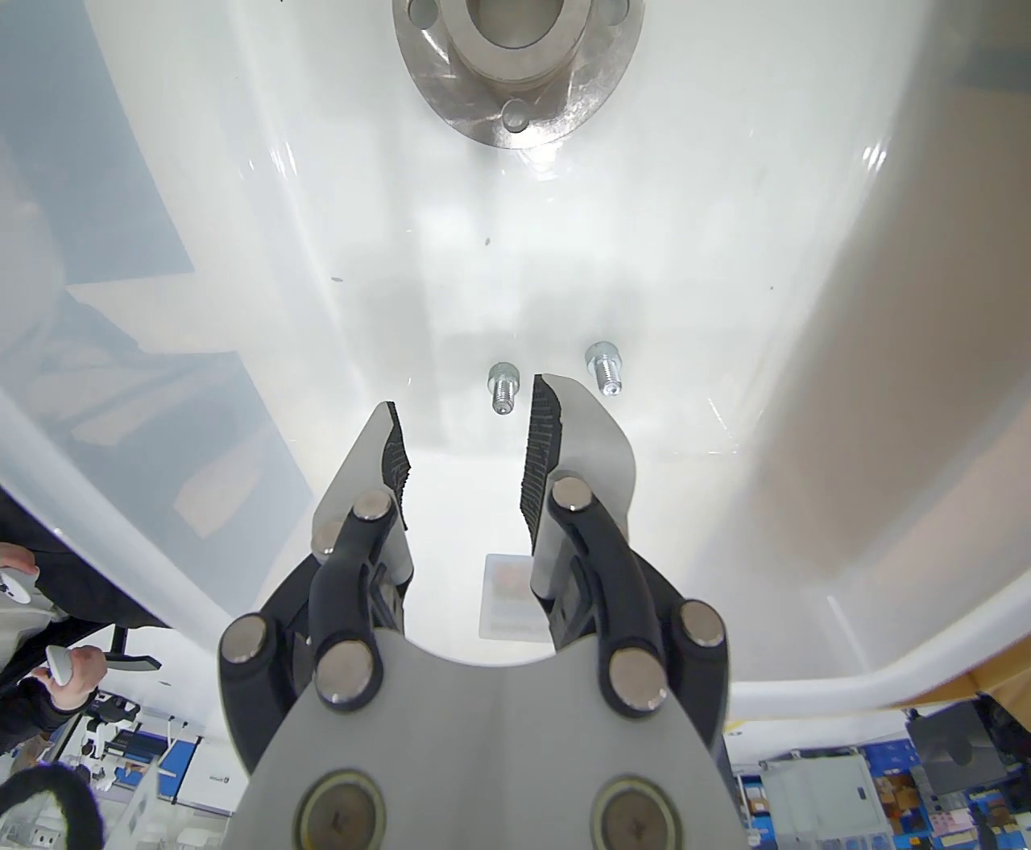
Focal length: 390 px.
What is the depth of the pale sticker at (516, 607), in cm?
13.0
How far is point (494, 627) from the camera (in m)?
0.13
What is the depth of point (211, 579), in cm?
9.3
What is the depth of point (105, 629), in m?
0.87
